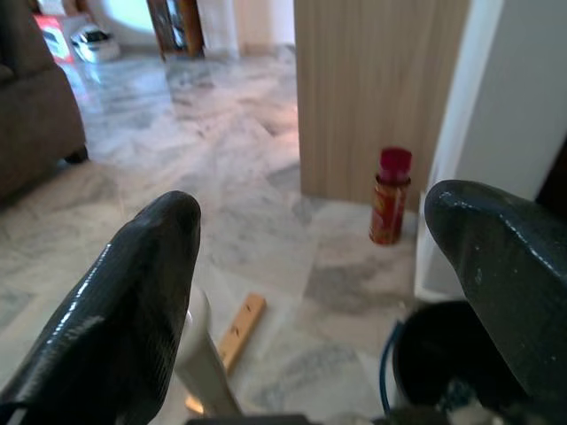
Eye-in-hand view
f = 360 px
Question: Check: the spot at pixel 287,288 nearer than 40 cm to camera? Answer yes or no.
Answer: no

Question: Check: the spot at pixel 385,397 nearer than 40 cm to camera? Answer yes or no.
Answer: no

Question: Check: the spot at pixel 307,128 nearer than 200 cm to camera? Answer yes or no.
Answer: yes

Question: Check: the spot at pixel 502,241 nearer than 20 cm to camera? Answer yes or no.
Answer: yes

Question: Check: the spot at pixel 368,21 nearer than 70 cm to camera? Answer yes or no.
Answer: no

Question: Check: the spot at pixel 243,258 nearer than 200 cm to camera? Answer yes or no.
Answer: yes

